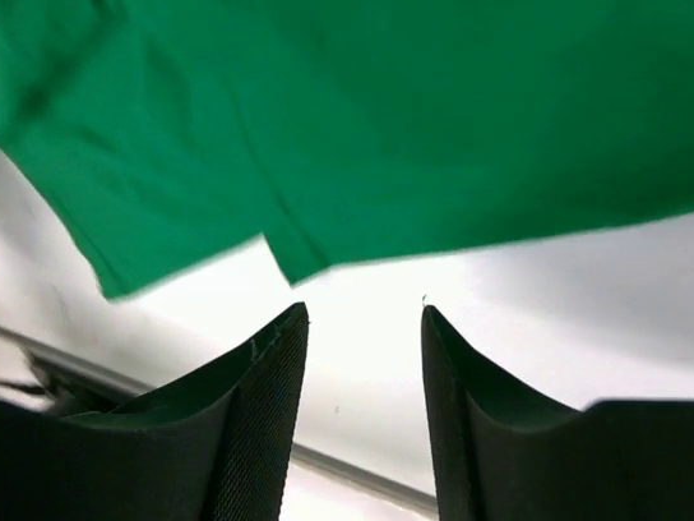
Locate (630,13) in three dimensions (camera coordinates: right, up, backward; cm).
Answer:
(6.9, 6.0, -11.5)

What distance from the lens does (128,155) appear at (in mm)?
263

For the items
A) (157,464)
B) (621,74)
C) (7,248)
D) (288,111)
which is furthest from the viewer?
(7,248)

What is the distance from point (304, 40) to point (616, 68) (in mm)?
99

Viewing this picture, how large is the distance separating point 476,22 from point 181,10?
0.380 ft

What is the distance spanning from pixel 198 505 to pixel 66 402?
49.4 cm

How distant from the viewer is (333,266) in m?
0.230

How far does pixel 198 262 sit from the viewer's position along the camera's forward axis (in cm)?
28.7

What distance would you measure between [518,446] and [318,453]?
0.318 m

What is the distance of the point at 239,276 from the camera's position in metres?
0.274

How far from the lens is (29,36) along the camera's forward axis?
0.250 m

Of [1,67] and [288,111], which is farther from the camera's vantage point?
[1,67]

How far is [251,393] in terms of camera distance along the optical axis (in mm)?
92

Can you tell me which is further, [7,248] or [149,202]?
[7,248]

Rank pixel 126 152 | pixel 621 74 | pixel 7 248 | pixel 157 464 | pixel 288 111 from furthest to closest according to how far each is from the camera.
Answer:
pixel 7 248, pixel 126 152, pixel 288 111, pixel 621 74, pixel 157 464

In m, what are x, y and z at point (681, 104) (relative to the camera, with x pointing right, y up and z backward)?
(0.085, 0.040, -0.120)

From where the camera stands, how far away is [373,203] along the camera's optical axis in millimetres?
196

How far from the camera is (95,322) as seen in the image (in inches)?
16.60

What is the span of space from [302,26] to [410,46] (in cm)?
3.9

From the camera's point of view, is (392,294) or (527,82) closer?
(527,82)

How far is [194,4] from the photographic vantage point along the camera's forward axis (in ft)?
0.609

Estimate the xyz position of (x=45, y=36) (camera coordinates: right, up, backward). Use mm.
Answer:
(-143, 106, -244)

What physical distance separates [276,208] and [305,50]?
7.6 cm
